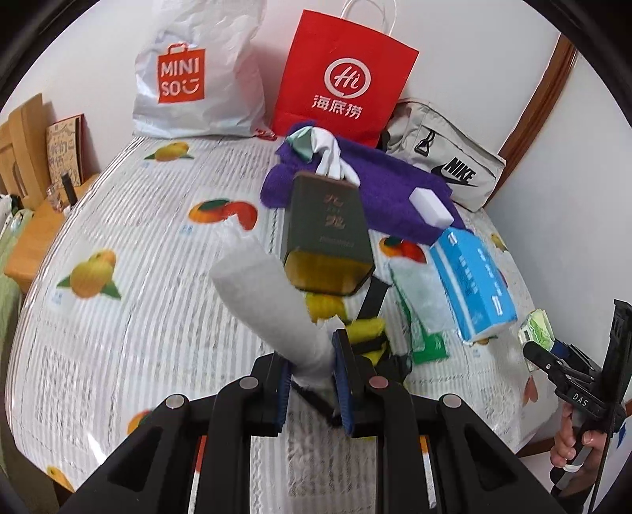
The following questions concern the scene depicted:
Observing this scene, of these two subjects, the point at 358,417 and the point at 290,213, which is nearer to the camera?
the point at 358,417

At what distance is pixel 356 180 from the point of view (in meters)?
0.356

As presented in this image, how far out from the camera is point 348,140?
41.5 cm

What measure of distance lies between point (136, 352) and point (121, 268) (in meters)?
0.092

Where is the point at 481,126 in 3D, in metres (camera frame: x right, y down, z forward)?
(0.512, -0.447, 0.494)

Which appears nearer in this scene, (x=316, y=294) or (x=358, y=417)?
(x=358, y=417)

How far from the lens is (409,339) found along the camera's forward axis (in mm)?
244

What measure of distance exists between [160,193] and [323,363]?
294 mm

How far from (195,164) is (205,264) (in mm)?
187

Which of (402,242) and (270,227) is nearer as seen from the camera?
(270,227)

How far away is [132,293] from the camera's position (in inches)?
7.17

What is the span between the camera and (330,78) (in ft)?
1.083

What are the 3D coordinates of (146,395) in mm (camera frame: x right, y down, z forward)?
(-131, 95, 141)

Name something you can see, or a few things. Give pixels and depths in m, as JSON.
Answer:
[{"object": "table", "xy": [118, 316], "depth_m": 0.165}, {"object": "white rolled cloth", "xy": [272, 312], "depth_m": 0.076}]

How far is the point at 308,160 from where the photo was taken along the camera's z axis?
36.9 cm

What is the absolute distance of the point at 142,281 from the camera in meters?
0.192

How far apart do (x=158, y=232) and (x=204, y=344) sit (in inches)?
5.48

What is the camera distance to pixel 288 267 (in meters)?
0.211
